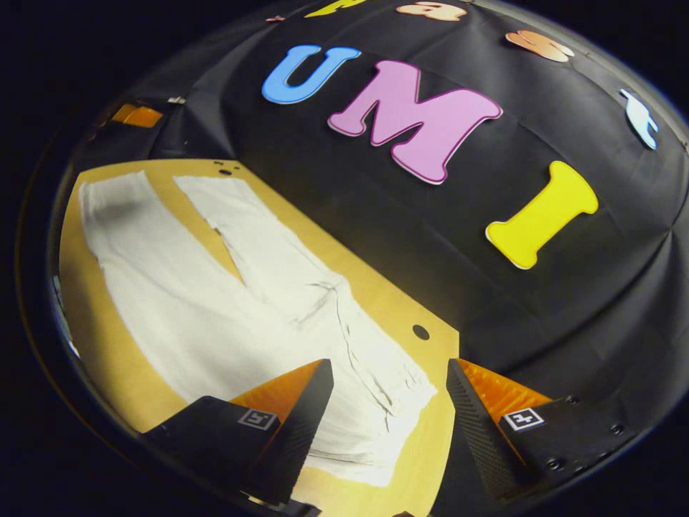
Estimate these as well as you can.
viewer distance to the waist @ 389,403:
0.306 m
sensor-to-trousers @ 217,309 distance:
0.309 m
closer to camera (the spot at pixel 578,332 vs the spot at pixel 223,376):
the spot at pixel 223,376
